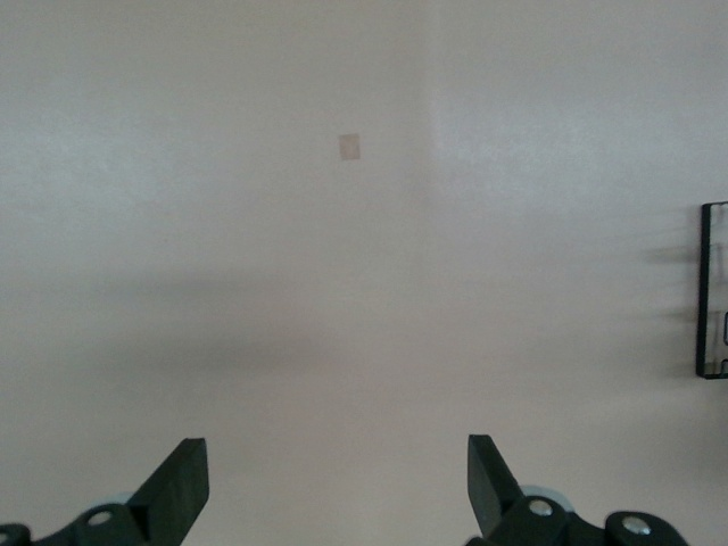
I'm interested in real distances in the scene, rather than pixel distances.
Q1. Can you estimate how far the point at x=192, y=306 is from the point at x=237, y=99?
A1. ~258 millimeters

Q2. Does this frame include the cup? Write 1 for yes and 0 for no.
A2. 0

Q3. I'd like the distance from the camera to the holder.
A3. Looks like 555 millimeters.

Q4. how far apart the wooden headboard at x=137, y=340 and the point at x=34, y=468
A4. I can't answer that: there isn't a wooden headboard in the photo.

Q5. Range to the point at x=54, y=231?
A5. I'd estimate 538 millimeters.

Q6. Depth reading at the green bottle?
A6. I can't answer that: there isn't a green bottle in the photo.

